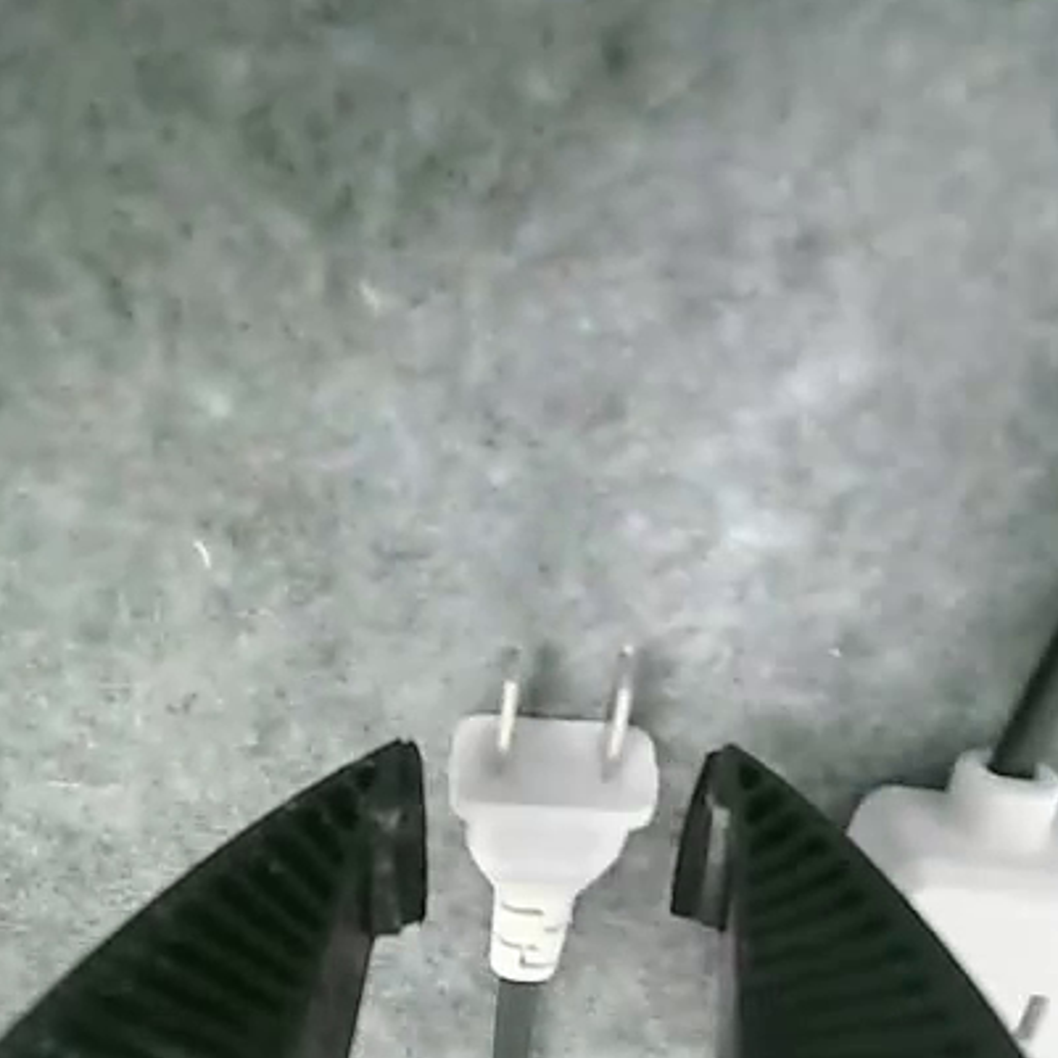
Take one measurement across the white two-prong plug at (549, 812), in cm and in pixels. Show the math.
Real size ≈ 2.3 cm
Edge pixels: (468, 830), (659, 790)
Size in the image = sqrt((659 - 468)^2 + (830 - 790)^2) = 195 px
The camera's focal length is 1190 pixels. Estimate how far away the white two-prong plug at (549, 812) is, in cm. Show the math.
Distance from the camera = focal length * real size / size in the image = 1190 * 2.3 / 195 = 14.0 cm
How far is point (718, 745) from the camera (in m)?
0.145
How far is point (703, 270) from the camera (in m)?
0.117
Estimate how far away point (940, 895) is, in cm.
13.2
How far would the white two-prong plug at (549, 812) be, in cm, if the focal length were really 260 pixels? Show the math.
Distance from the camera = focal length * real size / size in the image = 260 * 2.3 / 195 = 3.1 cm
